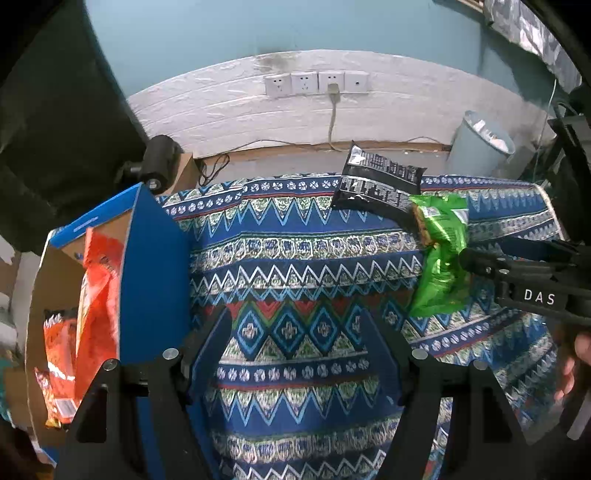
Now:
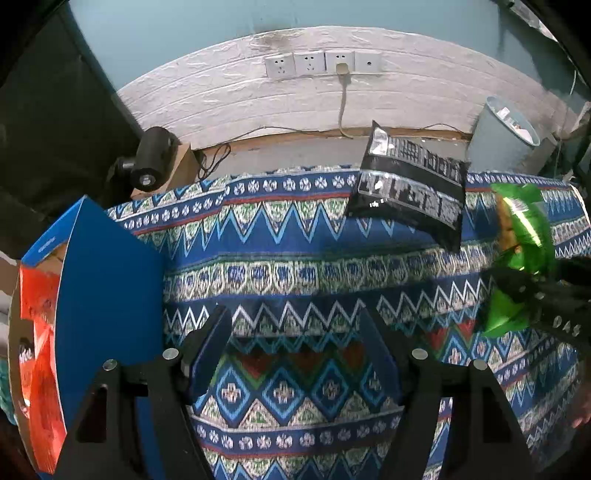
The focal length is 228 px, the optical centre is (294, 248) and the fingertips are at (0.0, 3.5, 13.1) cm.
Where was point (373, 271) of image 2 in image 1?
[351, 246]
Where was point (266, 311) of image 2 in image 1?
[276, 270]
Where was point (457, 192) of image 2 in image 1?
[413, 190]
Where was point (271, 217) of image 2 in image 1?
[278, 208]
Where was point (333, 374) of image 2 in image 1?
[325, 317]
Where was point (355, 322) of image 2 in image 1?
[339, 281]
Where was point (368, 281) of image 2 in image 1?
[347, 252]
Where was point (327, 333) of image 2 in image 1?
[319, 287]
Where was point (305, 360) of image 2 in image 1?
[304, 306]
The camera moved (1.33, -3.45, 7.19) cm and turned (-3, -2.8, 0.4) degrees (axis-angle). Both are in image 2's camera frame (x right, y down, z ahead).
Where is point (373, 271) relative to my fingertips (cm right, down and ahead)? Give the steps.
In image 1: (351, 246)
Lens distortion: small
With the camera's turn undone = (351, 246) rotated by (3, 2.8, -0.4) degrees = (363, 233)
Shift in y = 233 - 271 = -38 px
Pixels from centre = 233 - 248 = -15 px
Depth = (focal length * move down - pixels from centre * move ahead) / shift = (228 * (-3.45) - (-15) * 7.19) / (-38) = (-786.6 - (-107.85)) / (-38) = -678.75 / (-38) = 17.9 cm
Right of the camera ≈ 6.5 cm
Down from the camera ≈ 1.9 cm
Offset = (right, down, depth) - fingertips = (6.5, 1.9, 17.9) - (0.0, 3.5, 13.1) = (6.5, -1.6, 4.8) cm
Would the fingertips close on that exact spot? no
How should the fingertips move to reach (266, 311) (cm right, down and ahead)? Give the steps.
In image 1: (276, 270)
Lens distortion: small
With the camera's turn undone = (276, 270) rotated by (3, 2.8, -0.4) degrees = (287, 258)
Shift in y = 258 - 311 = -53 px
Pixels from centre = 258 - 248 = 10 px
Depth = (focal length * move down - pixels from centre * move ahead) / shift = (228 * (-3.45) - 10 * 7.19) / (-53) = (-786.6 - 71.9) / (-53) = -858.5 / (-53) = 16.2 cm
Right of the camera = (x - centre x) * depth / focal length = (266 - 294) * 16.2 / 228 = -2.0 cm
Down from the camera = (y - centre y) * depth / focal length = (311 - 248) * 16.2 / 228 = 4.5 cm
Offset = (right, down, depth) - fingertips = (-2.0, 4.5, 16.2) - (0.0, 3.5, 13.1) = (-2.0, 1.0, 3.1) cm
Would the fingertips close on that exact spot? no
